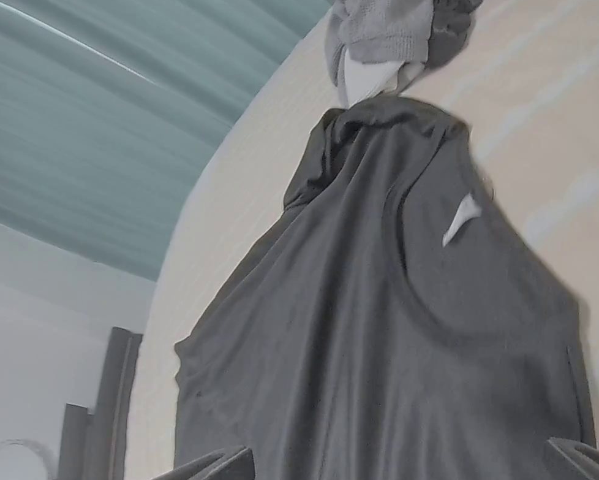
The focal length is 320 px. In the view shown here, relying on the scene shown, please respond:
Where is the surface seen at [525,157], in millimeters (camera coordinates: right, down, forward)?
(128, -54, 155)

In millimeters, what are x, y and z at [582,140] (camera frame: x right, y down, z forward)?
(147, -61, 126)

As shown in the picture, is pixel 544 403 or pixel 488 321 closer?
pixel 544 403

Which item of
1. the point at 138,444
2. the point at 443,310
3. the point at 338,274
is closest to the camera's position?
the point at 443,310

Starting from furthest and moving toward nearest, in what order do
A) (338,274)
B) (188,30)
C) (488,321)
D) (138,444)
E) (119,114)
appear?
(119,114) → (188,30) → (138,444) → (338,274) → (488,321)

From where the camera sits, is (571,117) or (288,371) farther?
(288,371)

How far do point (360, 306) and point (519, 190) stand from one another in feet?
0.427

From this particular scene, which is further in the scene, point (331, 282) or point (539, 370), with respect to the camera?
point (331, 282)

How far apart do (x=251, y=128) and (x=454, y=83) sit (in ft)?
2.526

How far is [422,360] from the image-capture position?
0.158 metres

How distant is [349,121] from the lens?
30.1 cm

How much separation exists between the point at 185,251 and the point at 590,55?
1009 millimetres

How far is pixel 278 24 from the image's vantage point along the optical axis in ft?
4.441

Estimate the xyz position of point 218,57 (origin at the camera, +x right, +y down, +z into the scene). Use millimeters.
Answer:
(-416, -862, 1475)

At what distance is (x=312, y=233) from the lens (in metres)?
0.313

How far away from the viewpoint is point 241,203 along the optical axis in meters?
0.635

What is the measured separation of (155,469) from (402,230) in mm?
684

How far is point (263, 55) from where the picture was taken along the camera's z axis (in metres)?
1.461

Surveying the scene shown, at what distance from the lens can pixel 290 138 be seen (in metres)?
0.552

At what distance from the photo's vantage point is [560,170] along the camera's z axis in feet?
0.434

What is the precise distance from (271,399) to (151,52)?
1.724 metres

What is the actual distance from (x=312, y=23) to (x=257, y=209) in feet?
4.069

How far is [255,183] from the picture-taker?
23.90 inches
